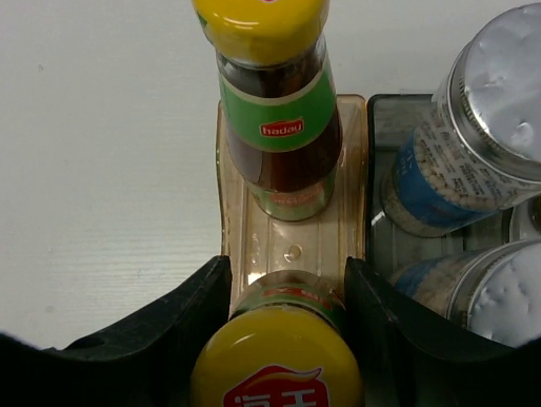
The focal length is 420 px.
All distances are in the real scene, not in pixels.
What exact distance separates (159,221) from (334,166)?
0.479 feet

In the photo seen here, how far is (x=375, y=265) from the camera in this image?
261mm

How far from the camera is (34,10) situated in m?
0.325

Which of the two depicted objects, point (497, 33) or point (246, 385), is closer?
point (246, 385)

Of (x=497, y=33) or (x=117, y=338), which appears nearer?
(x=117, y=338)

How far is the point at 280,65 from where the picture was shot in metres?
0.103

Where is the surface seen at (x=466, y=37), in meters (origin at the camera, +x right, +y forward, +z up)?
(0.141, 0.290, 0.119)

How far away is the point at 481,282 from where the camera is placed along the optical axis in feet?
0.376

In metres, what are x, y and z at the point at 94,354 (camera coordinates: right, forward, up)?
(-0.027, 0.064, -0.023)

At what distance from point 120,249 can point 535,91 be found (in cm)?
24.9

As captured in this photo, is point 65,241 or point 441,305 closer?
point 441,305

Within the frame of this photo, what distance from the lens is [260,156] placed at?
154 mm

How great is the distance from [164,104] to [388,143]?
159 mm

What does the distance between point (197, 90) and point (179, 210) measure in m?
0.088

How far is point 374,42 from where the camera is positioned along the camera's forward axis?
0.971 feet

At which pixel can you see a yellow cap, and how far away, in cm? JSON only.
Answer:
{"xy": [276, 389], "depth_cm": 7.3}

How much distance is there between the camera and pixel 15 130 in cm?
30.5

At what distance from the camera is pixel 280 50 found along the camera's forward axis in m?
0.095
